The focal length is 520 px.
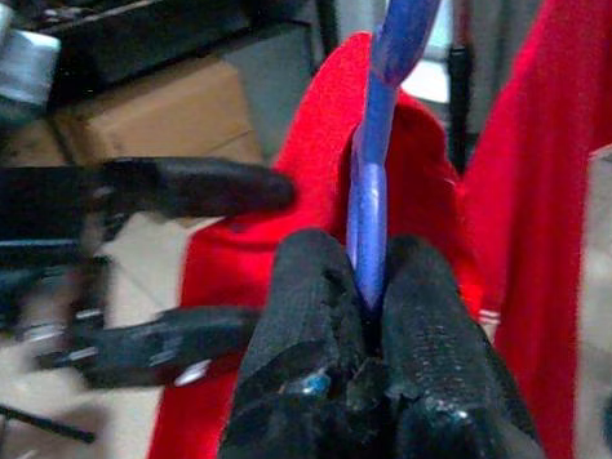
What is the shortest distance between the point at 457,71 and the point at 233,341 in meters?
0.441

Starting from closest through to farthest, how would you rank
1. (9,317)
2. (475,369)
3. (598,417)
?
(475,369) → (9,317) → (598,417)

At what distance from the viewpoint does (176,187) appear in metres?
0.212

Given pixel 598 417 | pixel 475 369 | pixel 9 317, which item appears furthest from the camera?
pixel 598 417

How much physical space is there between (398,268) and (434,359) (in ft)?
0.067

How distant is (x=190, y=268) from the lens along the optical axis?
0.230 meters

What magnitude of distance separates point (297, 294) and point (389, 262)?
0.74 inches

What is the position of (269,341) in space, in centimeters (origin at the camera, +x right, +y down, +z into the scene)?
(-0.5, 1.4, 6.5)

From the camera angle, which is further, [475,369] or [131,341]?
[131,341]

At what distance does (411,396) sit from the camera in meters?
0.059

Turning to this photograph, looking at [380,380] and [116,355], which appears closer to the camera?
[380,380]

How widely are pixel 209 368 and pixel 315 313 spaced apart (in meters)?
0.142

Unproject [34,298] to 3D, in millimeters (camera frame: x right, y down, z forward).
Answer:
(-93, 23, 182)

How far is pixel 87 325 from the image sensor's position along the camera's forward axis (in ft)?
0.635

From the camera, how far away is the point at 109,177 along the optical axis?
20.9cm

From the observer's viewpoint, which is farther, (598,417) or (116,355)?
(598,417)

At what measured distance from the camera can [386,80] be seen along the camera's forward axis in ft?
0.231

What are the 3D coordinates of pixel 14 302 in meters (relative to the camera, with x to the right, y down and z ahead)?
(-0.098, 0.024, 0.179)

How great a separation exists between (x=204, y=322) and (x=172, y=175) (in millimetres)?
61

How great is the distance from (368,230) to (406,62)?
0.025m

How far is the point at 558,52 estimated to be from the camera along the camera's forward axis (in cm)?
40.2

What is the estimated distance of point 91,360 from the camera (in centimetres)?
18.7

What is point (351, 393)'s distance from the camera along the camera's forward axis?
6.1 cm
